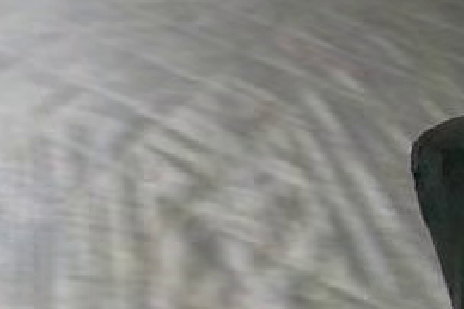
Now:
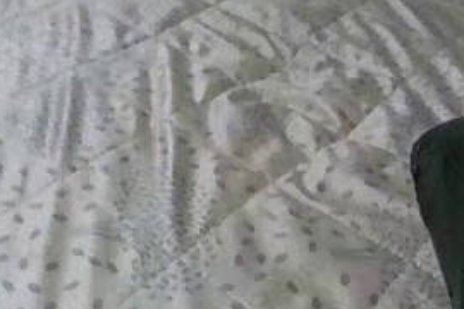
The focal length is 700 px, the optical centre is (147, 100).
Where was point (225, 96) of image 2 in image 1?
[174, 229]
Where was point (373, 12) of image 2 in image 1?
[297, 116]
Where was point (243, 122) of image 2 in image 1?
[190, 257]
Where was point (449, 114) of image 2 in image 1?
[364, 227]
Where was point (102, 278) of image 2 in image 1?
out of view
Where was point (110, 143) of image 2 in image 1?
[78, 293]
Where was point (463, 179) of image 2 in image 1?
on the gripper
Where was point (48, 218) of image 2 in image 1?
out of view
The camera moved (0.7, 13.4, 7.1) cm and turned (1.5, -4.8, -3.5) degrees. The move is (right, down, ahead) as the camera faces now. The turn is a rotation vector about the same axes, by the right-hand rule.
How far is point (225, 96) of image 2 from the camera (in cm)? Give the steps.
Match in image 1: (174, 229)
Lens distortion: small
Without the rotation = (174, 229) rotated by (-1.5, 4.8, 3.5) degrees = (225, 252)
Parallax in y = 252 - 96 = 156 px
Pixels from centre = 252 - 100 = 152 px
Depth = (focal length * move down - pixels from centre * move ahead) / parallax = (700 * 13.4 - 152 * 7.1) / 156 = (9380 - 1079.2) / 156 = 8300.8 / 156 = 53.2 cm
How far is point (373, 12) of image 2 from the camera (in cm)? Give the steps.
Match in image 1: (297, 116)
Lens distortion: small
Without the rotation = (297, 116) rotated by (-1.5, 4.8, 3.5) degrees = (358, 146)
Parallax in y = 146 - 12 = 134 px
Pixels from centre = 146 - 100 = 46 px
Depth = (focal length * move down - pixels from centre * move ahead) / parallax = (700 * 13.4 - 46 * 7.1) / 134 = (9380 - 326.6) / 134 = 9053.4 / 134 = 67.6 cm
